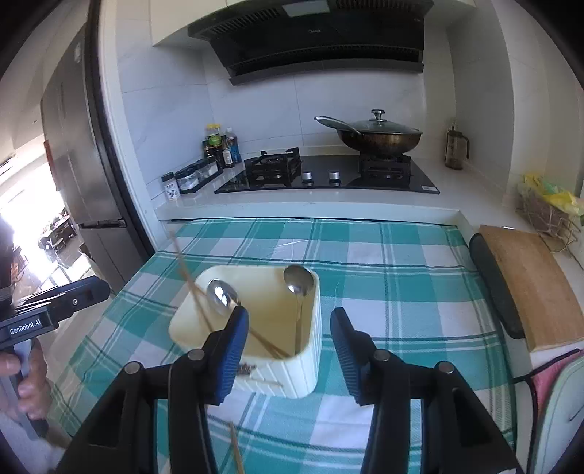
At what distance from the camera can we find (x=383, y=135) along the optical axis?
1.860 ft

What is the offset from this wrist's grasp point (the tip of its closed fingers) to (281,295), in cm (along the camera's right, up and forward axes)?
(-1.0, -2.1, 17.1)

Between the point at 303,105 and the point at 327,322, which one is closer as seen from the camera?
the point at 327,322

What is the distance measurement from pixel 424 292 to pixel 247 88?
1.16m

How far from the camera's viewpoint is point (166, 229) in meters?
0.82

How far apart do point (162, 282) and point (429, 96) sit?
1257mm

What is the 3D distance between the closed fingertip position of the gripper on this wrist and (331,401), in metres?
0.20

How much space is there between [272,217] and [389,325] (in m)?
0.44

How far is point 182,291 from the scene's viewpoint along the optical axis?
45.3 cm

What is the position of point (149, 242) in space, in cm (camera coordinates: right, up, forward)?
(-57.1, 4.0, 79.5)

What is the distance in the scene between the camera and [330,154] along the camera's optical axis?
1.00 metres

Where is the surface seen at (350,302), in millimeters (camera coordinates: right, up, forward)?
(107, -86, 373)

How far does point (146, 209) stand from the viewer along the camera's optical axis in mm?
721

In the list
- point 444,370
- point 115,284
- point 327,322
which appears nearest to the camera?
point 444,370

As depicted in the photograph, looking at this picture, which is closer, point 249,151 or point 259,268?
point 259,268

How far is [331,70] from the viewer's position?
0.76 meters

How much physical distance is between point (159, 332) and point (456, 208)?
754mm

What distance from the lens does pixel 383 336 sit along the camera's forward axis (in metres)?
0.31

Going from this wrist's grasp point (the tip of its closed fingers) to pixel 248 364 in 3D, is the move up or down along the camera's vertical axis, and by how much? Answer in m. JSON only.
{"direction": "down", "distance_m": 0.071}

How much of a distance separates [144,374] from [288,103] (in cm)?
114.9

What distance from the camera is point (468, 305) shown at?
30.1 centimetres

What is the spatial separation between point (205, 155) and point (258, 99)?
0.40m

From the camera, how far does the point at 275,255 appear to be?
51.3 cm

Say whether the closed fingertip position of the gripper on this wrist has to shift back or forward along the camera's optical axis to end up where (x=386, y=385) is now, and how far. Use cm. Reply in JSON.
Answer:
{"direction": "back", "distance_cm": 6.9}

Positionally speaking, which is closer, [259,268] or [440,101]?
[259,268]

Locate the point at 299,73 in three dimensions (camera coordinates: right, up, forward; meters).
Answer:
(0.055, 0.841, 0.806)

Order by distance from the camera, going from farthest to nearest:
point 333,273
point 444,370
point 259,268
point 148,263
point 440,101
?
point 440,101 > point 148,263 > point 333,273 > point 259,268 > point 444,370
